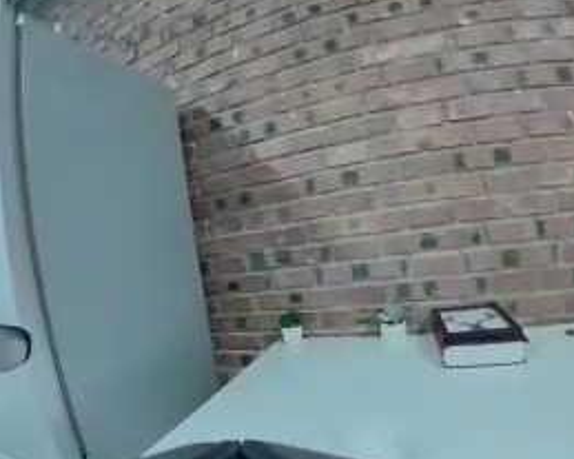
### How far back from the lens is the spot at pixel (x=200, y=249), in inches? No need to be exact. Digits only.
39

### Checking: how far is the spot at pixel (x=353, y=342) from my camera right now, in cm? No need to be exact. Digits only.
80

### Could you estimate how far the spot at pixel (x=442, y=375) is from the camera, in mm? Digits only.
552

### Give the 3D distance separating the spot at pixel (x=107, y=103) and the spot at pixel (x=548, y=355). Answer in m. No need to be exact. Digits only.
1.03

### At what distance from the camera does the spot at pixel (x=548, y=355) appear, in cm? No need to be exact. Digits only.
54

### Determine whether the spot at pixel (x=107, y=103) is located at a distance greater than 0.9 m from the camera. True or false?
False

